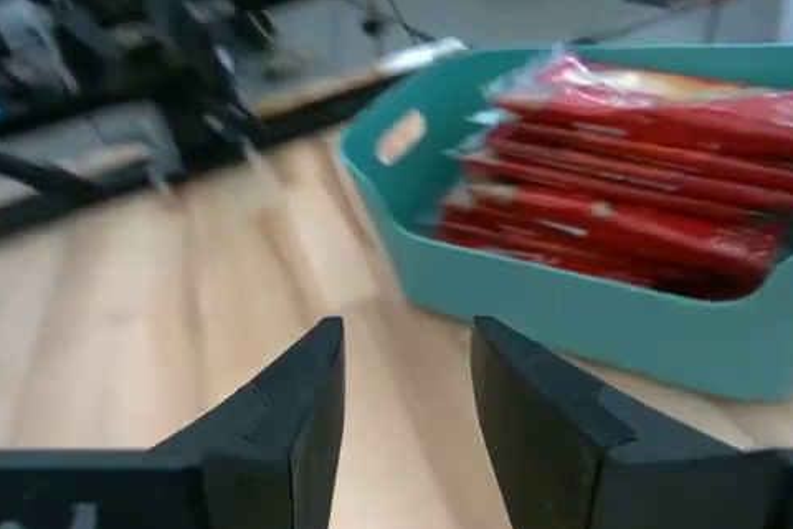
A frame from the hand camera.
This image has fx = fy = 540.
shift to point the fingers at the basket @ (747, 347) (m; count right and down as positive): [0.158, 0.068]
axial distance tip to the red popcorn packet @ (727, 250) (m): 0.145
sideways offset of the red popcorn packet @ (727, 250) from fingertips (m; count right as positive): 0.167
